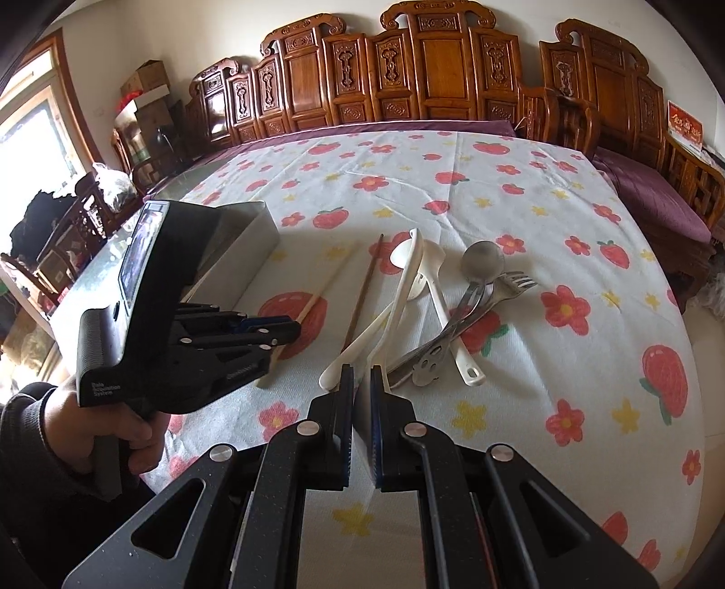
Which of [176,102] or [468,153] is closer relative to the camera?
[468,153]

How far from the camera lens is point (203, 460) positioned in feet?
0.20

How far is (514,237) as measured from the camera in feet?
0.91

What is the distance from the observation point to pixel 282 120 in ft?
4.13

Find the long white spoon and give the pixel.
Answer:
[403, 290]

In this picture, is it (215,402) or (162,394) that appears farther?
(215,402)

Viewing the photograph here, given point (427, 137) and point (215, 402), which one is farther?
point (427, 137)

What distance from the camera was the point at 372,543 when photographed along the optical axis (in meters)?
0.13

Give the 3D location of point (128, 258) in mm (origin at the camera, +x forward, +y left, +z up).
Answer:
(116, 133, 27)

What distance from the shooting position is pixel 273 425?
193 mm

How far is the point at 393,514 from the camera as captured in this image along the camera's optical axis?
5.48 inches

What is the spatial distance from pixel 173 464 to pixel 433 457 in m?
0.24

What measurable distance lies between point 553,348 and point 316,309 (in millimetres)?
215

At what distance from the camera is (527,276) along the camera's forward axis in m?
0.24

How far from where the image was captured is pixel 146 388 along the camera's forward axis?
102 mm

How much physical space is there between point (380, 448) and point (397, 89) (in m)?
1.38

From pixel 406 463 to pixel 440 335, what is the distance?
0.15 m

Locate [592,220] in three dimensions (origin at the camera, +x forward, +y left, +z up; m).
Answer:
(0.277, -0.325, 0.120)
